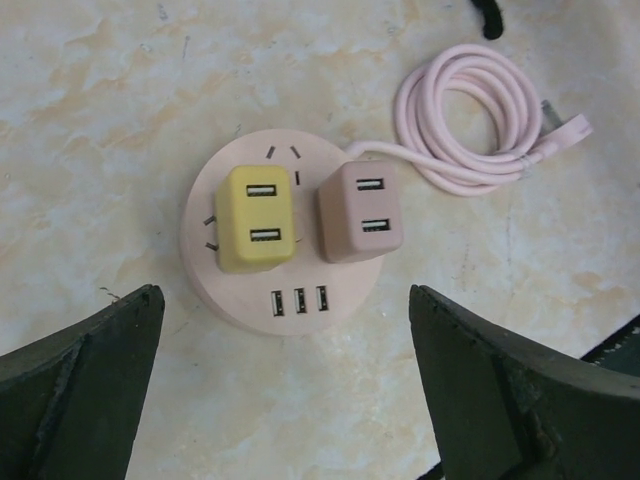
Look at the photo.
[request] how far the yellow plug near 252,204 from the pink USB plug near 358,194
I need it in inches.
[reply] That's roughly 1.8 inches.
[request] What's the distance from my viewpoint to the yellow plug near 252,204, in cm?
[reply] Maybe 16.9 centimeters.
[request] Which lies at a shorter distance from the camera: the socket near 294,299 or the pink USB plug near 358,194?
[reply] The nearer one is the pink USB plug.
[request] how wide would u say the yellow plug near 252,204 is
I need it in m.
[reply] 0.032 meters, roughly.
